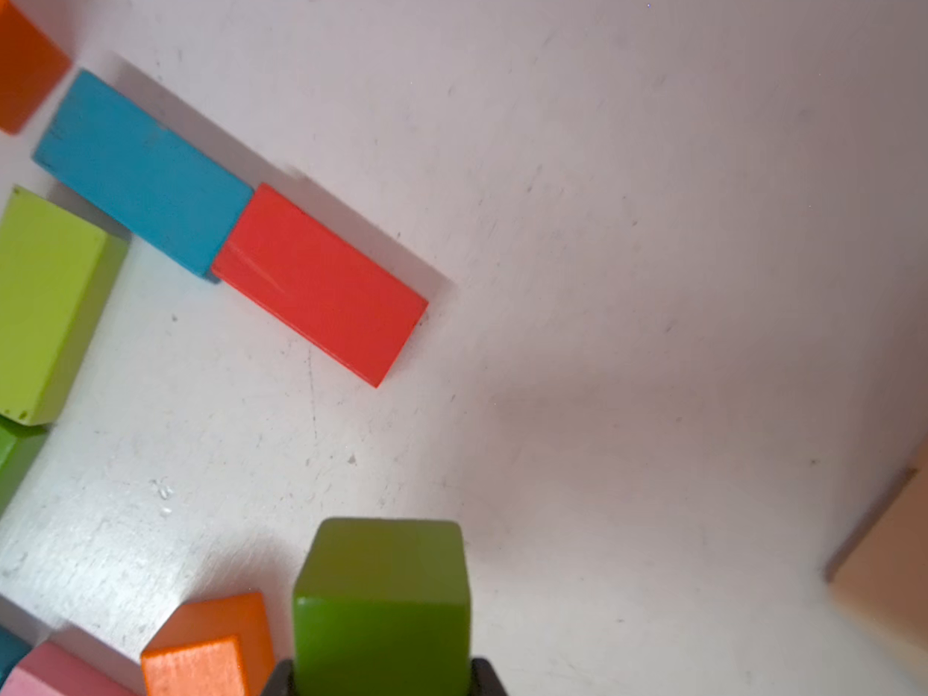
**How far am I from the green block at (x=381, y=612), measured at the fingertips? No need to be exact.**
It measures 2 cm.

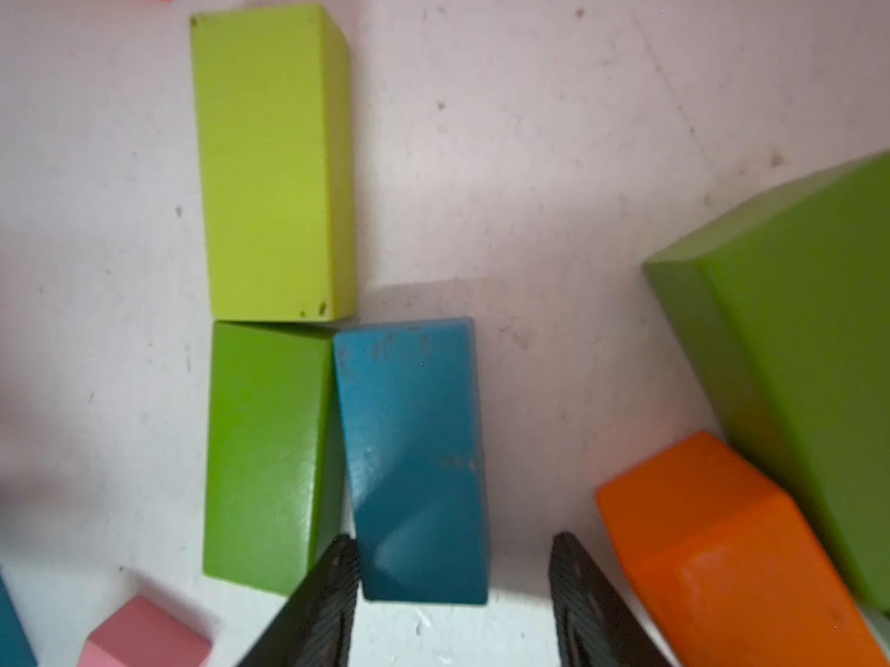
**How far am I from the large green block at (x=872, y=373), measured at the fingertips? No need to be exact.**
It measures 8 cm.

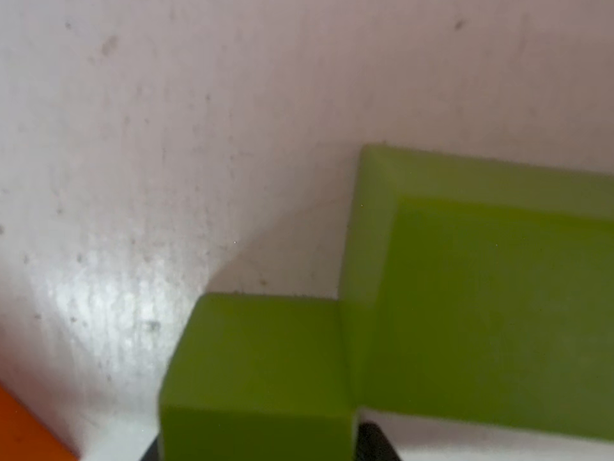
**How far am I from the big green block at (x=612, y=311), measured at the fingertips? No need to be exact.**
It measures 7 cm.

